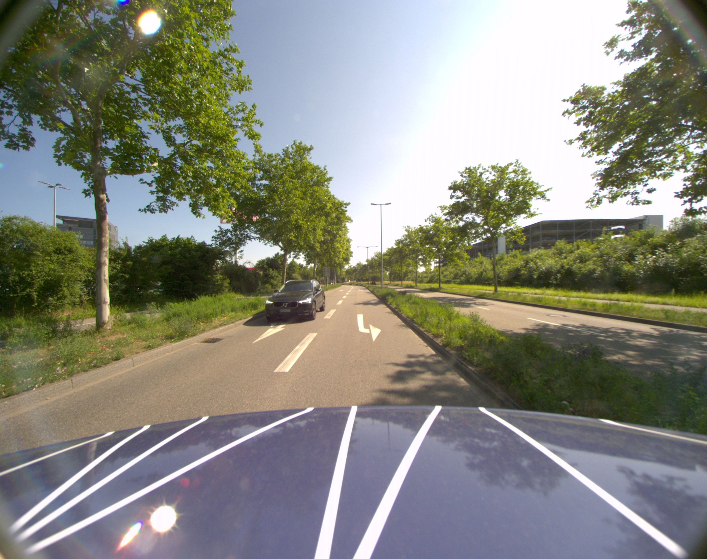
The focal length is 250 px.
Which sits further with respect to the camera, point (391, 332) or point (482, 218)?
point (482, 218)

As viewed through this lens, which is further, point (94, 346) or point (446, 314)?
point (446, 314)

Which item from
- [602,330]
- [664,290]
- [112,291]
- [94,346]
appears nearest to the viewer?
[94,346]

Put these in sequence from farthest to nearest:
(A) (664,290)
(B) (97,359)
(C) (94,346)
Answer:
1. (A) (664,290)
2. (C) (94,346)
3. (B) (97,359)

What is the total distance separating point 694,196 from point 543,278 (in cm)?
2416

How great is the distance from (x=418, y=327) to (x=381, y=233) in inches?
851

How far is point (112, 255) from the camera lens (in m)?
13.9

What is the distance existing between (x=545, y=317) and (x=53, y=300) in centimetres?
2164

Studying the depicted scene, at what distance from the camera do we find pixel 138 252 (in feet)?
48.1

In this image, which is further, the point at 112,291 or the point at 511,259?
the point at 511,259

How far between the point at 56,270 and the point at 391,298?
16.0 metres

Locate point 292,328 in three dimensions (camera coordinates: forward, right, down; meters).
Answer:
(9.00, -2.26, 1.66)

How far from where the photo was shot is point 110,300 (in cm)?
1318

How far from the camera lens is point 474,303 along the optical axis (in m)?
17.3

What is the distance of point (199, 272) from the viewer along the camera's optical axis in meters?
19.5

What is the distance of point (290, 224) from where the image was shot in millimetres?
16961

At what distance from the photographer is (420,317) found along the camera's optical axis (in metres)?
8.47

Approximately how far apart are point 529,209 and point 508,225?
250 centimetres

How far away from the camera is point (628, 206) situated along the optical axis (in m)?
9.78

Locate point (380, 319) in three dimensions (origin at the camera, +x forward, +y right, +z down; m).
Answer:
(10.56, 1.08, 1.60)

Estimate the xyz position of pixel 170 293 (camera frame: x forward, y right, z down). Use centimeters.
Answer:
(1844, -1368, 86)

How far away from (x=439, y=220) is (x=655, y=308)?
24.9 meters

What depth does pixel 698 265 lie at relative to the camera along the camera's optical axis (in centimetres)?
1672
